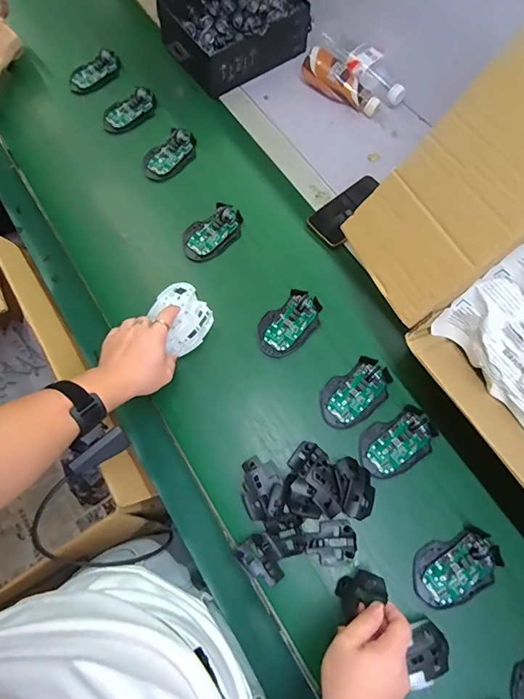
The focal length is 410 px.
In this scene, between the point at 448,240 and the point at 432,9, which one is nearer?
the point at 448,240

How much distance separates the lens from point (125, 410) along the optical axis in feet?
1.949

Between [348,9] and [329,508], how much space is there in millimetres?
1197

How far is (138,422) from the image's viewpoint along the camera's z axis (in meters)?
0.597

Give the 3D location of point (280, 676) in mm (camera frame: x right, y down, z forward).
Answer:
(22, 393, 495)

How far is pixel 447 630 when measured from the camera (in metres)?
0.527

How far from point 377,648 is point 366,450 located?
0.226 metres

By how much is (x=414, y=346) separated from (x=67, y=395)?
15.67 inches

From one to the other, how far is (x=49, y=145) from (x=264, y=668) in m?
0.903

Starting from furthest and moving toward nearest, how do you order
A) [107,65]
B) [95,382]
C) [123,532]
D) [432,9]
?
1. [432,9]
2. [107,65]
3. [123,532]
4. [95,382]

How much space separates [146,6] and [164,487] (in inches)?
40.18

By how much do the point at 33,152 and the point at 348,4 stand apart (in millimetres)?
863

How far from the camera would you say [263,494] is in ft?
1.775

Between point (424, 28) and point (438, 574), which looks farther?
point (424, 28)

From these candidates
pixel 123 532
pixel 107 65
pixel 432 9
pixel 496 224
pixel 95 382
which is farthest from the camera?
pixel 432 9

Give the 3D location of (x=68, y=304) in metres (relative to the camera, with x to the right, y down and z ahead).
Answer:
(-0.313, -0.072, 0.667)

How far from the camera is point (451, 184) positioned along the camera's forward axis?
457 mm

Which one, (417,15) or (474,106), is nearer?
(474,106)

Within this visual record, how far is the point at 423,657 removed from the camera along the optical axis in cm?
47.1

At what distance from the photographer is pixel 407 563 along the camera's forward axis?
0.531 m

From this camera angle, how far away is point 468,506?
1.887 feet

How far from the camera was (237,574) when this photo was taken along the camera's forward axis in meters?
0.539

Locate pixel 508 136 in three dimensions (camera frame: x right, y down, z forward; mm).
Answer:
(250, -215, 417)
